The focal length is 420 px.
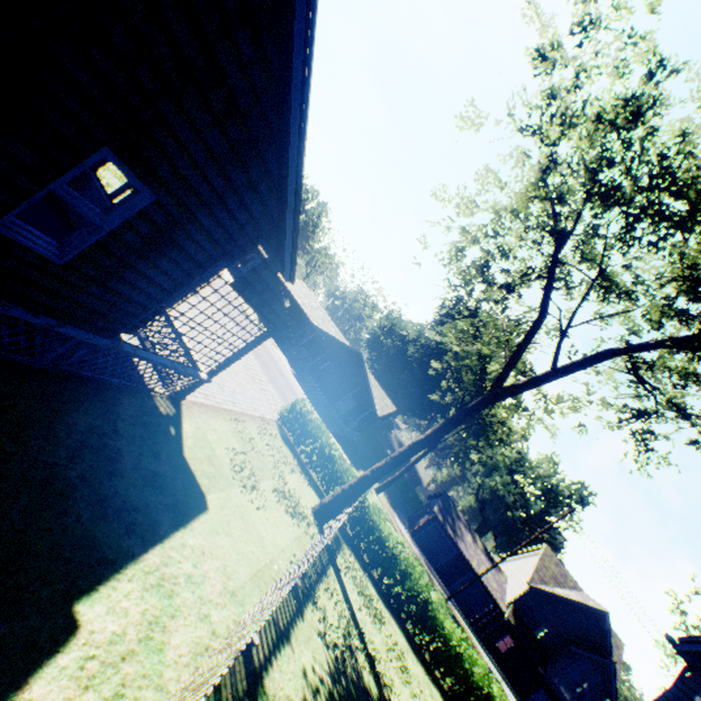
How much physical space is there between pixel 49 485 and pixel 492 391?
1470 centimetres

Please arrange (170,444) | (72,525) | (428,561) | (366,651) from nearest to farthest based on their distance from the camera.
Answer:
(72,525)
(170,444)
(366,651)
(428,561)

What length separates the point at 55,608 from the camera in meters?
4.72

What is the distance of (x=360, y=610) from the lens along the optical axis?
573 inches

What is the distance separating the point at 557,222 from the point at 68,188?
55.6 feet

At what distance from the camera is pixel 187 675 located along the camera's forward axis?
5916mm

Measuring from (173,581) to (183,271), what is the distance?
17.1ft

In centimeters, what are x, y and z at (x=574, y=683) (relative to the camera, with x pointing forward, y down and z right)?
(4273, 3236, 2172)

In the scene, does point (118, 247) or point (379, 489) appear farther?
point (379, 489)

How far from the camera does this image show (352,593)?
15.0m

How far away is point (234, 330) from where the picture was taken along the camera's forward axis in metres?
26.5

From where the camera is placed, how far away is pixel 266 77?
16.7 feet

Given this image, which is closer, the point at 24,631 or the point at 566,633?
the point at 24,631

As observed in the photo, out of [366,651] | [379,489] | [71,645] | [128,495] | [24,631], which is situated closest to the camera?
[24,631]

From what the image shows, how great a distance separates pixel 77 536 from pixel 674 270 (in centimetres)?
1843

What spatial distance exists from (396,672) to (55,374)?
13.8m

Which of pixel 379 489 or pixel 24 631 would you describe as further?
pixel 379 489

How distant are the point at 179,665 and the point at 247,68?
7959mm

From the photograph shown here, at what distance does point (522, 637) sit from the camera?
3996cm

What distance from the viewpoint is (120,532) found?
6412 millimetres

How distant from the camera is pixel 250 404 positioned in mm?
18492

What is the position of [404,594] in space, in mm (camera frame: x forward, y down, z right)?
(19492, 11092, 2421)

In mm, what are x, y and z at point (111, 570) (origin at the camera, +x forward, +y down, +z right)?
(5799, 3098, -3372)
